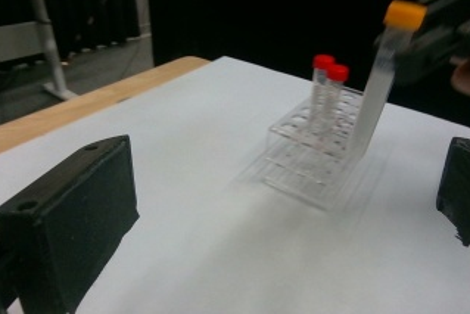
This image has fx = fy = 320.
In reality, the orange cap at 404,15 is 1.5 cm wide.
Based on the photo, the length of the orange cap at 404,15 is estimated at 2.2 cm.
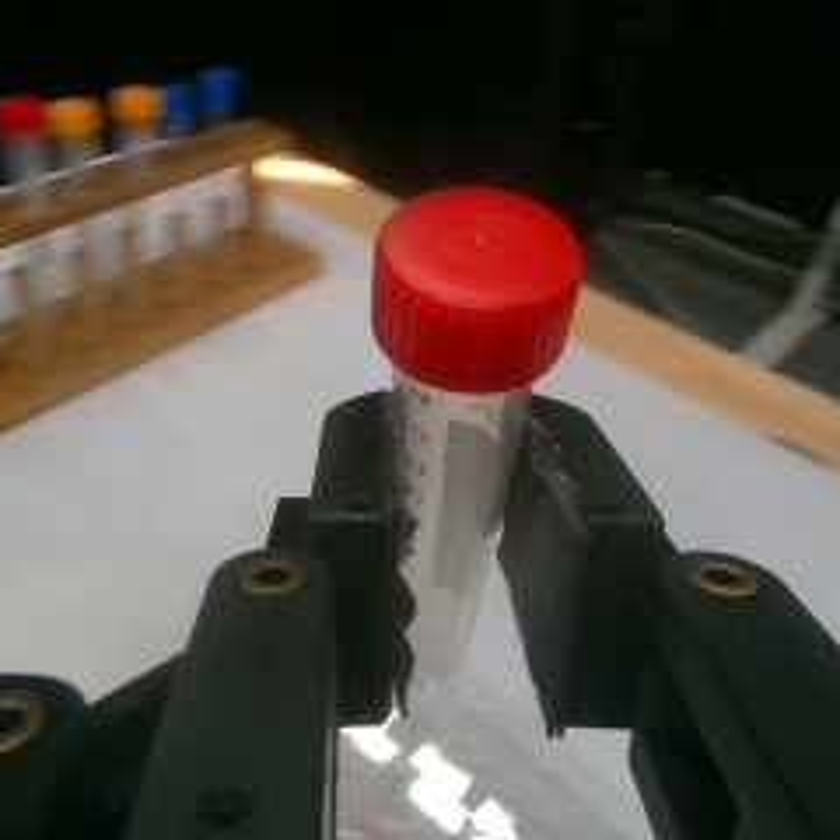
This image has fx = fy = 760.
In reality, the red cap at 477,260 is 1.7 cm wide.
